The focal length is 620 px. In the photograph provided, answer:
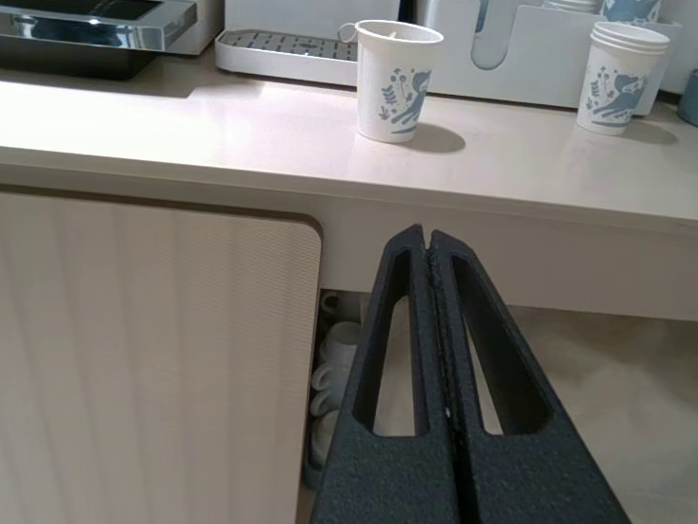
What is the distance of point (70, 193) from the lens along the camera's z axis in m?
0.480

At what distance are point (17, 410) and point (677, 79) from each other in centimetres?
83.4

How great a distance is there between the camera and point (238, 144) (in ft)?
1.669

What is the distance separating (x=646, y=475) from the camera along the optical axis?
78.4 cm

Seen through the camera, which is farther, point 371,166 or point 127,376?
point 127,376

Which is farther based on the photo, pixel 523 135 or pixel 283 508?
pixel 283 508

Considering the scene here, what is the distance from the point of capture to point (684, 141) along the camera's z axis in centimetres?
66.3

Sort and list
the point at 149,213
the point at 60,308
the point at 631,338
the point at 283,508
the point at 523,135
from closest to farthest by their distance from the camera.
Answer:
the point at 149,213 → the point at 60,308 → the point at 523,135 → the point at 283,508 → the point at 631,338

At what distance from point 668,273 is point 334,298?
0.465 metres

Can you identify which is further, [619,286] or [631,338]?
[631,338]

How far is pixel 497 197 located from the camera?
1.584 ft

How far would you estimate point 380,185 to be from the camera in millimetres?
478

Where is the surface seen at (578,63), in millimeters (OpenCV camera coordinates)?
(249, -216, 665)

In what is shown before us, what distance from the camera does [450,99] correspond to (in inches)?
26.92

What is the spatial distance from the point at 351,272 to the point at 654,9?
17.80 inches

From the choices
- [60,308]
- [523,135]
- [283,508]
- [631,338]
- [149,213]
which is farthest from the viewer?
[631,338]

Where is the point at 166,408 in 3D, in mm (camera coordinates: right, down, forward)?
(-172, 139, 593)

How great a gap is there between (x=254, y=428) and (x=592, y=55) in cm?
50.4

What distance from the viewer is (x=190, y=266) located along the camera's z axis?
1.659ft

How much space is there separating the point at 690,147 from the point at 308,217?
0.433 meters

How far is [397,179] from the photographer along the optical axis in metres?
0.487

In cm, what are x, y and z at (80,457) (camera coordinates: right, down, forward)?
(-26.9, 19.6, 62.9)

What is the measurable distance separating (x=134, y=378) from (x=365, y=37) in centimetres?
36.1
